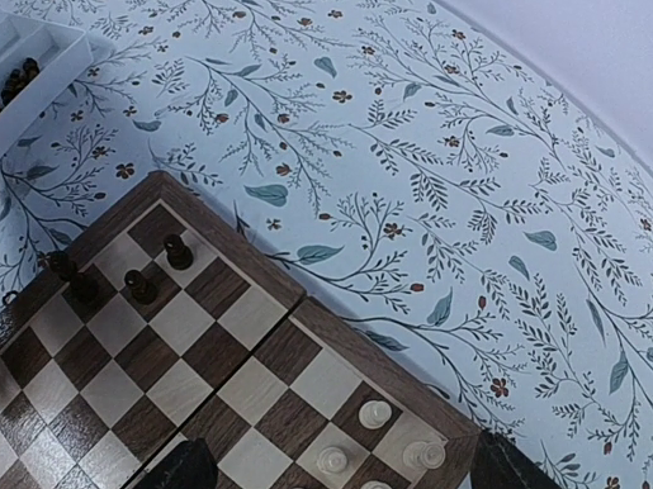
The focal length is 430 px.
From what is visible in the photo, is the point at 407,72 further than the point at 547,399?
Yes

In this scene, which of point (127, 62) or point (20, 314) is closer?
point (20, 314)

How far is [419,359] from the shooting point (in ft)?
0.899

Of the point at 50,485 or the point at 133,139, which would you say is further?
the point at 133,139

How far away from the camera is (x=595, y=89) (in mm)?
418

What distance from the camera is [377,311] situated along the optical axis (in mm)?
287

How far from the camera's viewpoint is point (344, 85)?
0.385m

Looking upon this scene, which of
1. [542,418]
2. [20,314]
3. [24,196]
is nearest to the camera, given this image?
[20,314]

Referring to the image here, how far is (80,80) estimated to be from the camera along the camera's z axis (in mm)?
364

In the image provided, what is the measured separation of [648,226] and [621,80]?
171 millimetres

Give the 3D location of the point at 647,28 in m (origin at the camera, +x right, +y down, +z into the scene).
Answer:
(0.334, -0.226, 0.325)

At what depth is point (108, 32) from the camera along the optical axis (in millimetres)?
403

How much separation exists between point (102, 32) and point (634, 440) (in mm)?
647

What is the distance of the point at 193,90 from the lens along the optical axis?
366 mm

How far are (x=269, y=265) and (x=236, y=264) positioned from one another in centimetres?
2.1

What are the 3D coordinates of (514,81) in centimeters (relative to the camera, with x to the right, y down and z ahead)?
(20.6, -17.9, 42.2)

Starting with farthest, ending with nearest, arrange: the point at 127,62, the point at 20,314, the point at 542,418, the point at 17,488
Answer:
the point at 127,62 > the point at 542,418 > the point at 20,314 > the point at 17,488

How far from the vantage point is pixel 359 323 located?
0.925ft

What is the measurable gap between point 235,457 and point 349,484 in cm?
6.4

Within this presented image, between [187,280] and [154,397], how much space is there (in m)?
0.074

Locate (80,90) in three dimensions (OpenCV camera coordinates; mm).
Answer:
(-241, -150, 358)

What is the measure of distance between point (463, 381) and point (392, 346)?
2.15 inches

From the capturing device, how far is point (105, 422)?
0.212m
